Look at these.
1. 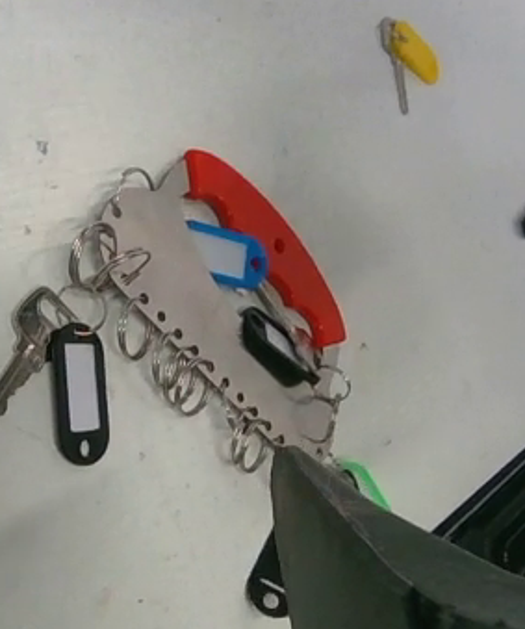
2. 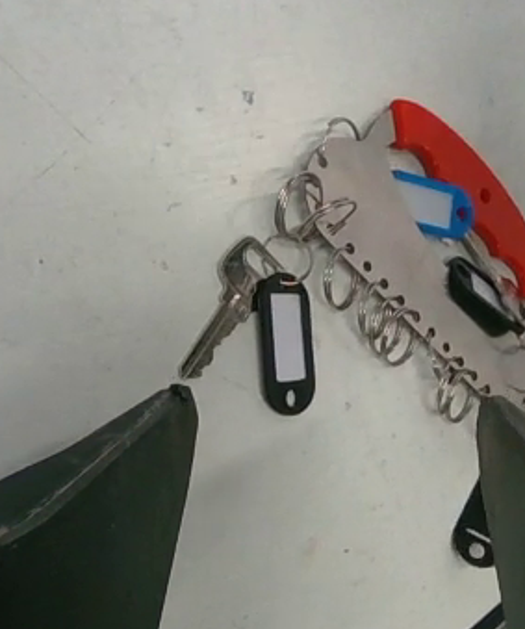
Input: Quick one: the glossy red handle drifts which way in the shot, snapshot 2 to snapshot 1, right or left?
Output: Left.
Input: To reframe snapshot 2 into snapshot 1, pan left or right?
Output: Right.
